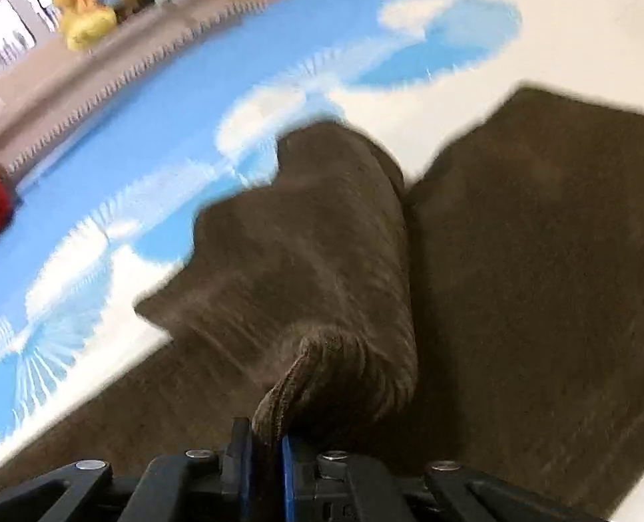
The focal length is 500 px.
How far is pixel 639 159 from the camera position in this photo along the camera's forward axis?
25.9 cm

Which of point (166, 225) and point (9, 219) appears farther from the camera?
point (9, 219)

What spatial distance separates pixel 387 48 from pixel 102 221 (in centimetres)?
40.5

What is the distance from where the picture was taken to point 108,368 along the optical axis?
34.4 centimetres

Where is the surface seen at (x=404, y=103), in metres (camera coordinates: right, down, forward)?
(0.078, -0.147, 0.443)

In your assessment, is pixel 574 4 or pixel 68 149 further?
pixel 68 149

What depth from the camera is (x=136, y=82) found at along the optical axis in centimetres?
112.4

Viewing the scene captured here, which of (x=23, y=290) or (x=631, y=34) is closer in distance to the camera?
(x=631, y=34)

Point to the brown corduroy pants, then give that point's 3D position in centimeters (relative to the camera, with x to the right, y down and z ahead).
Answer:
(573, 240), at (13.2, -1.4, 23.8)

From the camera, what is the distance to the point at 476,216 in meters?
0.278

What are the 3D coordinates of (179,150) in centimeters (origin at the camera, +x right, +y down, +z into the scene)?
(-18.0, -14.5, 61.3)

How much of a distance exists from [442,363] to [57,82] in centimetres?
132.3

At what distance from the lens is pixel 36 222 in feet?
2.366

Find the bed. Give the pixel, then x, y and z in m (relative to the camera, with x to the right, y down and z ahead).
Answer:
[607, 42], at (0.275, -0.214, 0.384)

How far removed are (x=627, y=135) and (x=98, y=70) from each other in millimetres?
1303

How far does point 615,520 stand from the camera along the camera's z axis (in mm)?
141

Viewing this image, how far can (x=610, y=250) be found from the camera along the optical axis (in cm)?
22.3

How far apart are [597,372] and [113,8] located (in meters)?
1.496

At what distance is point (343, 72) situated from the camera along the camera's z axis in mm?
562
